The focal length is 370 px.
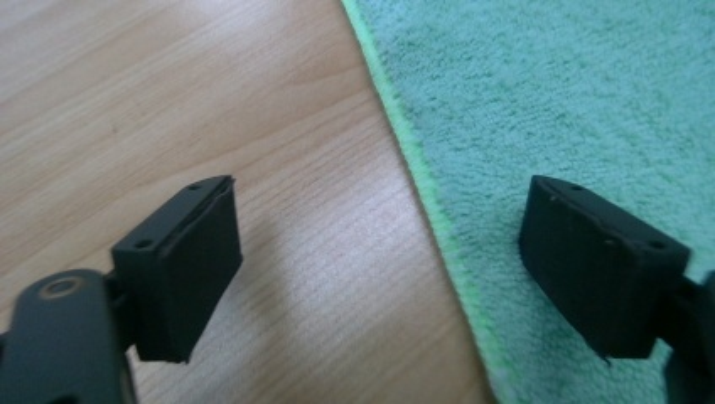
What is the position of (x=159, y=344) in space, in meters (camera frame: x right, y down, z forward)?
(-0.037, 0.027, 0.068)

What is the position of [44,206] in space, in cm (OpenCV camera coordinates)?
(-10.2, 0.1, 11.8)

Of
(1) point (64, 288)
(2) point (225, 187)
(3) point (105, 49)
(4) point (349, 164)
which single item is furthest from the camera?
(3) point (105, 49)

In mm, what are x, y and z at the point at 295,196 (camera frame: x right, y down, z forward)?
(-19, -2, 115)

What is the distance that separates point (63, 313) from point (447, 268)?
0.086 metres

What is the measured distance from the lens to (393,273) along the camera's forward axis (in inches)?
4.12

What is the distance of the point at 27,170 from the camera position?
12.3cm

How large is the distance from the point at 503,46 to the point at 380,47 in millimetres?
41

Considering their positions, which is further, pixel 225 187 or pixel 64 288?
pixel 225 187

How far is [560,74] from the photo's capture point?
0.116 meters

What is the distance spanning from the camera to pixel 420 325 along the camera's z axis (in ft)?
0.326

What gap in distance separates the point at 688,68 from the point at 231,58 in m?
0.153

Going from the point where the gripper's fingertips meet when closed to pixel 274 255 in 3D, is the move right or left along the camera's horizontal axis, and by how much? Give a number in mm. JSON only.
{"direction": "left", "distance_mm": 35}

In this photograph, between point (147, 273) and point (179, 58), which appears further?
point (179, 58)

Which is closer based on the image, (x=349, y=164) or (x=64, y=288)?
(x=64, y=288)

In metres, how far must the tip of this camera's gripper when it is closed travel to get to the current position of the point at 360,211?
0.009

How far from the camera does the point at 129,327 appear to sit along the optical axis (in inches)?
2.57

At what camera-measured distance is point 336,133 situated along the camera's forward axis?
4.82 inches

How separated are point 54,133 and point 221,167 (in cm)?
6.4

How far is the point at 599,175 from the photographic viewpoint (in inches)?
4.04

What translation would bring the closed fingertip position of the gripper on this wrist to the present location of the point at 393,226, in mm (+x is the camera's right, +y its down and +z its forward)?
(1, 5, -2)

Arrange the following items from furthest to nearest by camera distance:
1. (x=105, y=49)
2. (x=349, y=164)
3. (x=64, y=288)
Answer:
(x=105, y=49), (x=349, y=164), (x=64, y=288)

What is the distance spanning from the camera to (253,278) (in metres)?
0.106

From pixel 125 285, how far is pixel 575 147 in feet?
0.383

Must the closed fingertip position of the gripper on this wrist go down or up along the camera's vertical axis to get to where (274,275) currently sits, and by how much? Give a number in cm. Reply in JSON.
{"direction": "down", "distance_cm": 1.9}

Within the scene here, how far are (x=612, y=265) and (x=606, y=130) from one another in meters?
0.058

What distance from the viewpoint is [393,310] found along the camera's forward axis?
10.1 cm
